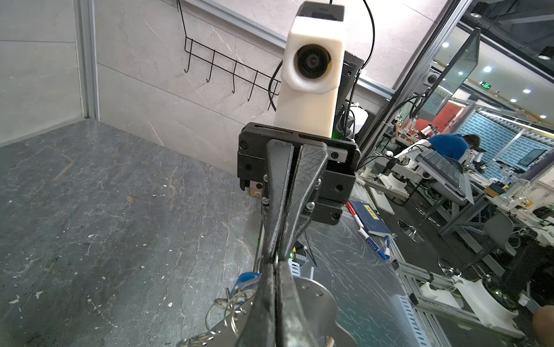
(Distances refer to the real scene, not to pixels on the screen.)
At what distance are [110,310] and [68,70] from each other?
2.327ft

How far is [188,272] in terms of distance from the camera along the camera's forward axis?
1.424 ft

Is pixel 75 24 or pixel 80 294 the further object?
pixel 75 24

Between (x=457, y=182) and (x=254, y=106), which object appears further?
(x=254, y=106)

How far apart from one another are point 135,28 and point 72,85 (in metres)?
0.284

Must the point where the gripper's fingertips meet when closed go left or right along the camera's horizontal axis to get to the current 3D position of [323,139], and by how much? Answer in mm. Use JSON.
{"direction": "right", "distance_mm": 39}

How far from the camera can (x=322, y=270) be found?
0.575 m

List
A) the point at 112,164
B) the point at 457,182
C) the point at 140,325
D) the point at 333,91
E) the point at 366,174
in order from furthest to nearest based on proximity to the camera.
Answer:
the point at 366,174, the point at 112,164, the point at 457,182, the point at 140,325, the point at 333,91

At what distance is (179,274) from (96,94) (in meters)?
0.724

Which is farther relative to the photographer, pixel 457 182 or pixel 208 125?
pixel 208 125

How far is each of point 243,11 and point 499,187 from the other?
3577 mm

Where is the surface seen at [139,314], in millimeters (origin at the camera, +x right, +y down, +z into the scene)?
(-247, 253, 349)

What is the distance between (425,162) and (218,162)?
73.3 centimetres

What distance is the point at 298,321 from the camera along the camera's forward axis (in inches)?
2.46

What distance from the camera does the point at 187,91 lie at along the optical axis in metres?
0.711

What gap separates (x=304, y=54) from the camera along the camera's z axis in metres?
0.108

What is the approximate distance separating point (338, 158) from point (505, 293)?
0.933 meters

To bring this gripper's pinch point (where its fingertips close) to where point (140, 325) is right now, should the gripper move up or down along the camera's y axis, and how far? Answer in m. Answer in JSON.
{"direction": "down", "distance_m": 0.213}

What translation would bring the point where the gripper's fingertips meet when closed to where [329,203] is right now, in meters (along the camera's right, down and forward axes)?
(0.047, -0.019, 0.076)

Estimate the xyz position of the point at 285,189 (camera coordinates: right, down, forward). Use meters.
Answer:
(0.005, 0.015, 0.120)

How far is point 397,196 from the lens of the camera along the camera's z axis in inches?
48.64

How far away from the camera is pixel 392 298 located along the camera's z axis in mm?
591

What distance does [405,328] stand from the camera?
531 millimetres

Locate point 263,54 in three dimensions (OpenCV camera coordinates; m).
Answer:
(-0.046, -0.339, 0.640)

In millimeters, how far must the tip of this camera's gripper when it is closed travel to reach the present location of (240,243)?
488

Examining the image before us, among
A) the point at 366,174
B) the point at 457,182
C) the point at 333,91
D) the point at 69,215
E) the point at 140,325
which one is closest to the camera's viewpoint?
the point at 333,91

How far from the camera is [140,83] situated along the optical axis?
2.321ft
